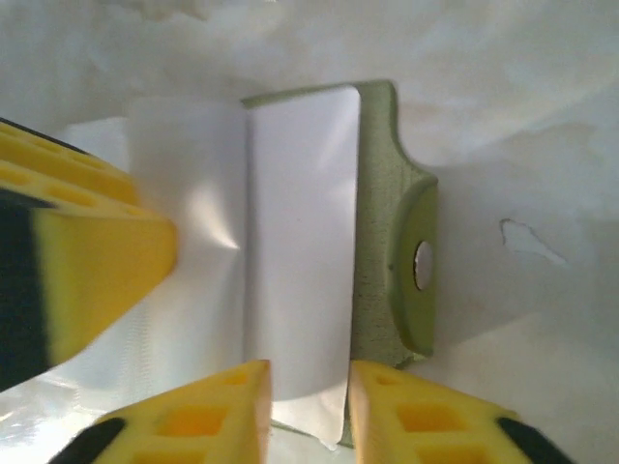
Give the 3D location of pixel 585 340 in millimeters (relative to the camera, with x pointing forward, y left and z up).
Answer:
(87, -64, -24)

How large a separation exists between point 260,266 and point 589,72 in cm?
10.1

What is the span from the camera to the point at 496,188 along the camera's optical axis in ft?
0.321

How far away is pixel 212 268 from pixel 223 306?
1.2cm

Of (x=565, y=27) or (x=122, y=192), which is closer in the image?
(x=565, y=27)

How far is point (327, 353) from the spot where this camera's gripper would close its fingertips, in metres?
0.016

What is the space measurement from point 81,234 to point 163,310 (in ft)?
0.159

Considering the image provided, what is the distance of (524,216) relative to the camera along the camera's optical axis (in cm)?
9.5

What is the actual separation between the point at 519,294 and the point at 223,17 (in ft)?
0.451

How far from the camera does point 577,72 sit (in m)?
0.092

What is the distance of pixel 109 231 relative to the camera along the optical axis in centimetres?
8.2

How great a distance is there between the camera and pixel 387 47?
0.114 metres

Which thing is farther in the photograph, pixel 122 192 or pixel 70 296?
pixel 122 192

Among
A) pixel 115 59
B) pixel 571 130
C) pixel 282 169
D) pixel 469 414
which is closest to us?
pixel 469 414

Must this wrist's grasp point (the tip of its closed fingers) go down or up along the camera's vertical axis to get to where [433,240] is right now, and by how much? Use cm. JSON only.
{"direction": "up", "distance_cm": 3.4}

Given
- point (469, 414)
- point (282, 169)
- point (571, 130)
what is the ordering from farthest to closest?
point (282, 169) > point (571, 130) > point (469, 414)

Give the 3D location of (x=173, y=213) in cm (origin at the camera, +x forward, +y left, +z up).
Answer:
(11.7, 4.2, 0.7)

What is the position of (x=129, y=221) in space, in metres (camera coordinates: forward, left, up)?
(0.088, 0.042, 0.003)

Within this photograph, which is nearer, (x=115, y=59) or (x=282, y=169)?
(x=282, y=169)

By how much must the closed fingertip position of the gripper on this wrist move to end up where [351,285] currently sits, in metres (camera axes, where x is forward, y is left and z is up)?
(0.015, -0.011, 0.021)

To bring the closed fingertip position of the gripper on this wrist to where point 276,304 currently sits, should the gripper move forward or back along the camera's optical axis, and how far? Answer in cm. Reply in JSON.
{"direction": "forward", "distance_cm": 2.4}

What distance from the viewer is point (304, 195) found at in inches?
4.45

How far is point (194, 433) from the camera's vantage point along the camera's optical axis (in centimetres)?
7.2

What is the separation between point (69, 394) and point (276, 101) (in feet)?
0.503

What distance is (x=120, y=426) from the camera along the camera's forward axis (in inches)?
2.42

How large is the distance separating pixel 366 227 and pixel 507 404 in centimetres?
5.7

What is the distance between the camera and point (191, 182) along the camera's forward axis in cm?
11.7
